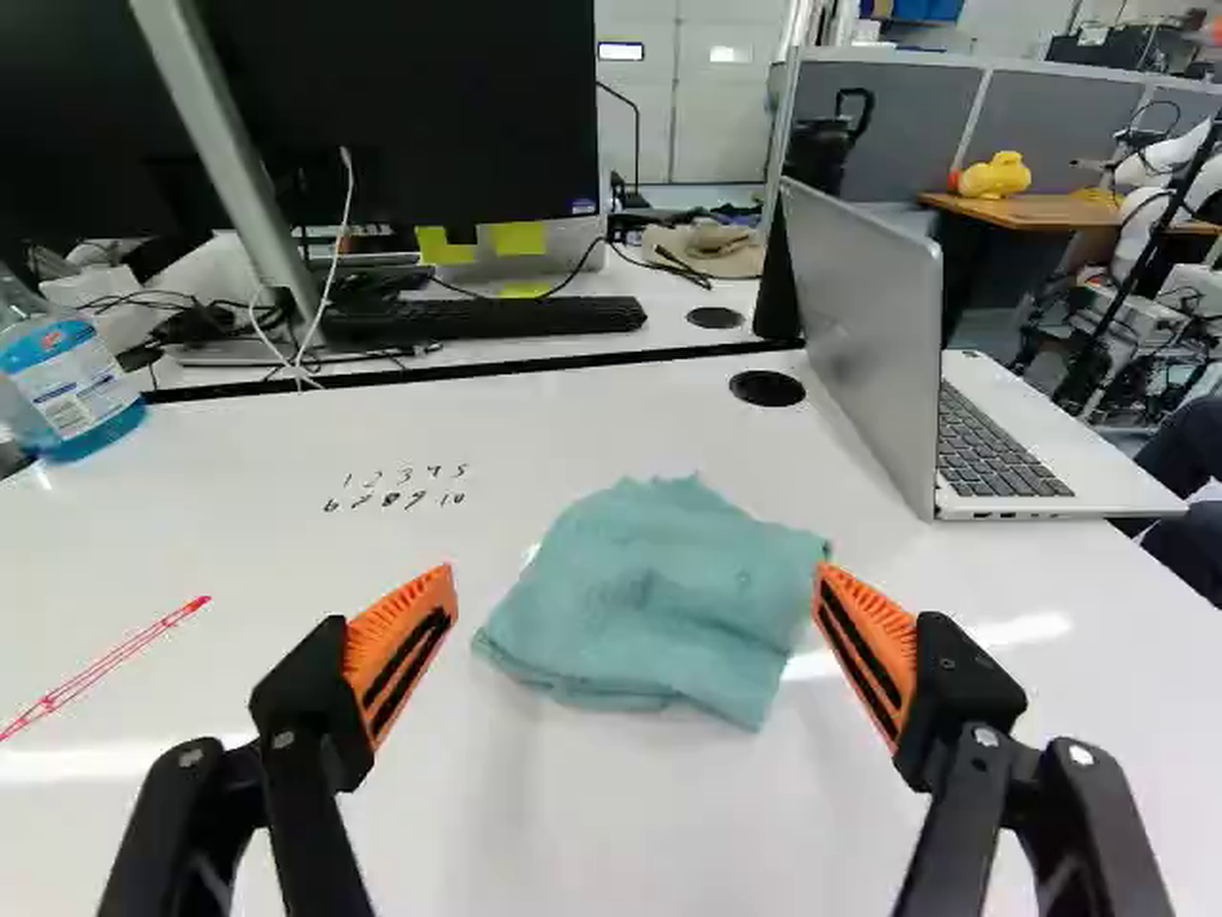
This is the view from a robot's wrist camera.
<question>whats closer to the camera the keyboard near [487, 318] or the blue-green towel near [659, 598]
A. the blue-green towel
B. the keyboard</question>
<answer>A</answer>
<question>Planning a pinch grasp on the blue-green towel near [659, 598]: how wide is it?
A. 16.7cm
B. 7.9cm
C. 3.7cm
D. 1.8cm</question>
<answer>A</answer>
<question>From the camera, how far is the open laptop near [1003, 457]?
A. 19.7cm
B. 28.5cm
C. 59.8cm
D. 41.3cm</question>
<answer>D</answer>
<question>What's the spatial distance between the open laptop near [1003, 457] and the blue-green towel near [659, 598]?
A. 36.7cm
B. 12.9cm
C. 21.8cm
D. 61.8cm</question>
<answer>A</answer>
